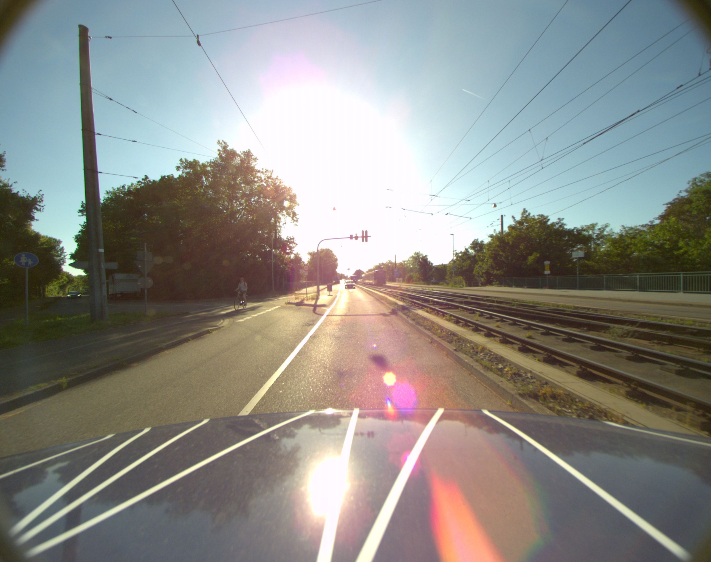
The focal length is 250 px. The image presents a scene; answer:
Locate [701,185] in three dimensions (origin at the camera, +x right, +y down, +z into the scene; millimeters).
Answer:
(36394, -10348, 26339)

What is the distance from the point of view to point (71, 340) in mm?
7796

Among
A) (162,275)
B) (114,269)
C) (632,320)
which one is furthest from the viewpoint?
(162,275)

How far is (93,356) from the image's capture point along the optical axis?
5653mm

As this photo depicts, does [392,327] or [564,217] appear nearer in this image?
[392,327]

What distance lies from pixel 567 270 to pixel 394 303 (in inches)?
1011

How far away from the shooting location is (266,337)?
7668 millimetres

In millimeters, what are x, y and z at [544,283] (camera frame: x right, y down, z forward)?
(22528, 2, 29926)

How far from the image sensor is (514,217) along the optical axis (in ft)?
118

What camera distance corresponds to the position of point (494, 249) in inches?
1333

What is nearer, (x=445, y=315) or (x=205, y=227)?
(x=445, y=315)

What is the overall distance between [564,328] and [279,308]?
45.8ft

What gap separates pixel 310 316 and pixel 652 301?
57.2ft

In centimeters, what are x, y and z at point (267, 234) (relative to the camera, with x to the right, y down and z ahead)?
(-1302, -712, 3633)

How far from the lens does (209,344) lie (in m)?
6.98

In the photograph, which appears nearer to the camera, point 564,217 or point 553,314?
point 553,314

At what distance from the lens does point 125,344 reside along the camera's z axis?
6779 mm

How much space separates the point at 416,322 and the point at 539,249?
28.7m

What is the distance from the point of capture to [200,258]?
1141 inches

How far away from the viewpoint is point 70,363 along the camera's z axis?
5.20 metres

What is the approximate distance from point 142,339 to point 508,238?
1428 inches

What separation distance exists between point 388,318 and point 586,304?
1022cm

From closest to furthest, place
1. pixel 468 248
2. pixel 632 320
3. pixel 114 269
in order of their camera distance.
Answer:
pixel 632 320 < pixel 114 269 < pixel 468 248
